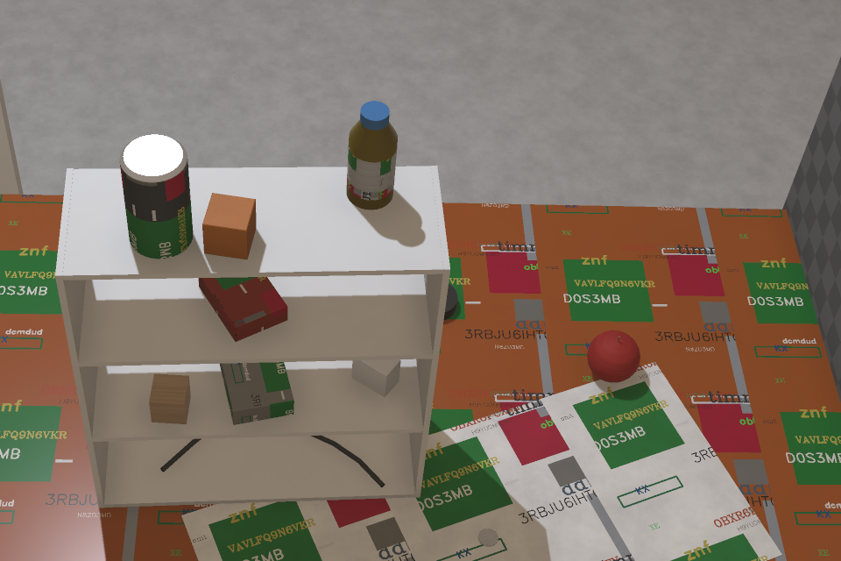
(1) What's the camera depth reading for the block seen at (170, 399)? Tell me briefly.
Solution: Maybe 167 cm.
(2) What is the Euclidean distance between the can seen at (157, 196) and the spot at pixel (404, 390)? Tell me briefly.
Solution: It comes to 48 cm.
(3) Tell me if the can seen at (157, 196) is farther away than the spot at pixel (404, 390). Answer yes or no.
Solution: No
